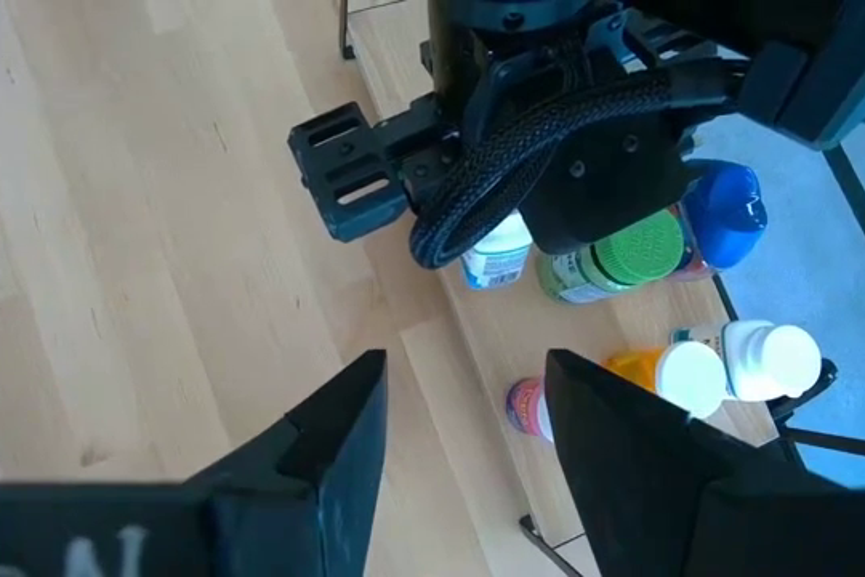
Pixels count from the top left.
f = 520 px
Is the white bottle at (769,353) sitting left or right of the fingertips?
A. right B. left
A.

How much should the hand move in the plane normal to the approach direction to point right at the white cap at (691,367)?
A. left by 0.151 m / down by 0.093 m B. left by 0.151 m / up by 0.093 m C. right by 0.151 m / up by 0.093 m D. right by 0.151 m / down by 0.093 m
D.

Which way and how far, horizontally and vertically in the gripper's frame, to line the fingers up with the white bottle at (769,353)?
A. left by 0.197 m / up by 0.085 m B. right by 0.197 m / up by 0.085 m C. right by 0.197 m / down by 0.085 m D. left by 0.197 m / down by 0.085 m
C.

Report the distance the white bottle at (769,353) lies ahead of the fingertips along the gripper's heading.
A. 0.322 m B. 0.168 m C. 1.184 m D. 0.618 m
B.

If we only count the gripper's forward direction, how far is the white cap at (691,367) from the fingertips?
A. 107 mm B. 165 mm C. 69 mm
B.

